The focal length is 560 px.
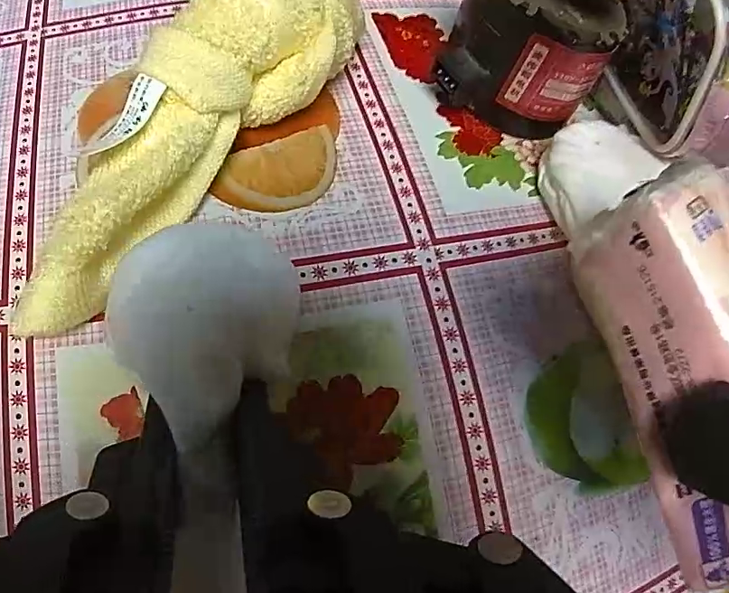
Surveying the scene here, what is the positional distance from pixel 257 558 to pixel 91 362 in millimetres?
88

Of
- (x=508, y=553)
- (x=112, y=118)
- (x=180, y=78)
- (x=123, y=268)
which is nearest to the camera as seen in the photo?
(x=508, y=553)

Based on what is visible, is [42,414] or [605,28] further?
[605,28]

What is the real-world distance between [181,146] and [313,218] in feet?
0.149

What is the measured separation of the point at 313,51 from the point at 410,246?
66mm

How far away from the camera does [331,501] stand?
0.082 m

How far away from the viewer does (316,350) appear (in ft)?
0.497

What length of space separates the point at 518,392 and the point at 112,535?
0.394ft

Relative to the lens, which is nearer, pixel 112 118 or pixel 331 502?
pixel 331 502

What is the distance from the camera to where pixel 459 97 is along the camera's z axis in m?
0.182

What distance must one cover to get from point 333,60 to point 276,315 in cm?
9.2

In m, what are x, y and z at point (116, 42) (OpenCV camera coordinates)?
(-0.091, -0.097, 0.181)

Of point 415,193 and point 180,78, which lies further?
point 415,193

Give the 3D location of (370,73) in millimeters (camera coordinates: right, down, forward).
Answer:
(5, -82, 197)

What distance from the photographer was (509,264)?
0.577 ft

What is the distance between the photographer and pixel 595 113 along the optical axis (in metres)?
0.217

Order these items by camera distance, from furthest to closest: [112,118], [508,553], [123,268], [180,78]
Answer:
[112,118], [180,78], [123,268], [508,553]

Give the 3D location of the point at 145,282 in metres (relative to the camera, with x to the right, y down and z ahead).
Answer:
(-0.044, -0.003, 0.106)

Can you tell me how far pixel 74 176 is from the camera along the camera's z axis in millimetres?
156

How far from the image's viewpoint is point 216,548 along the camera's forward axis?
0.367 feet

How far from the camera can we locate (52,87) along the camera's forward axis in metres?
0.168

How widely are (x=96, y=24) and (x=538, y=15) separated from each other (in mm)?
165

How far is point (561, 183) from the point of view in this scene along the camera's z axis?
0.176 m
